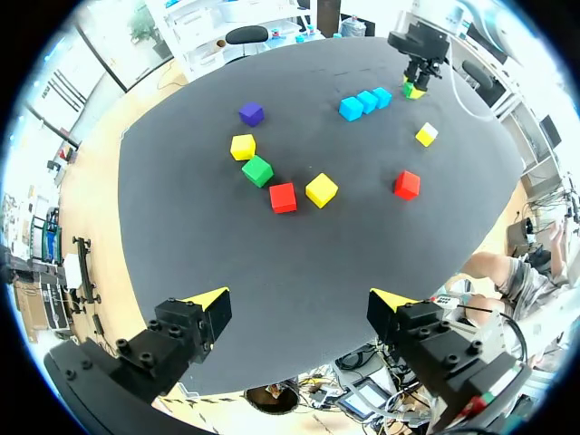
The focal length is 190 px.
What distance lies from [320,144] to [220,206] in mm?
184

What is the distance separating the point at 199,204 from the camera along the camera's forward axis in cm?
27.5

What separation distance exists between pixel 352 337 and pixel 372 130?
337mm

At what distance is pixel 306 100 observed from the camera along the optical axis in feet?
1.03

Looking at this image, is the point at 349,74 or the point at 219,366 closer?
the point at 219,366

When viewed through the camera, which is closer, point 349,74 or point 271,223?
point 271,223

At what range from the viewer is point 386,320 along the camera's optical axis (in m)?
0.08

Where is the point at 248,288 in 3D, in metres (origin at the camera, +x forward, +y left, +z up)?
(0.245, 0.069, -0.092)

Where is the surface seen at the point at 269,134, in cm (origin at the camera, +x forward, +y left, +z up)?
(29.7, 4.9, 14.8)

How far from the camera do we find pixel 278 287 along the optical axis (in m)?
0.24

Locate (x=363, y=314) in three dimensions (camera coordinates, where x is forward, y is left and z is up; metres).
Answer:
(0.232, -0.090, -0.128)

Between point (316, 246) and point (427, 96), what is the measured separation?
47.1 cm

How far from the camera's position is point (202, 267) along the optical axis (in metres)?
0.25

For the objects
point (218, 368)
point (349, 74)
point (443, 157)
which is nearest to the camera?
point (218, 368)

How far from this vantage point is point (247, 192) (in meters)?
0.28

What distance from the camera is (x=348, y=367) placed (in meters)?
0.61

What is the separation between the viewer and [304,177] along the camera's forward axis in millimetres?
277

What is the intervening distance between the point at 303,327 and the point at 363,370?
0.66m

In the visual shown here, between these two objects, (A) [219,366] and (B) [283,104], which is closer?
(A) [219,366]

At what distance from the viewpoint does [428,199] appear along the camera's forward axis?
264mm

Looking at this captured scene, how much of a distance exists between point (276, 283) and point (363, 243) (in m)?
0.13

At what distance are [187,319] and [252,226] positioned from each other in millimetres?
206

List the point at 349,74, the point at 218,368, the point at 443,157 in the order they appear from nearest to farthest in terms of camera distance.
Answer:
the point at 218,368
the point at 443,157
the point at 349,74
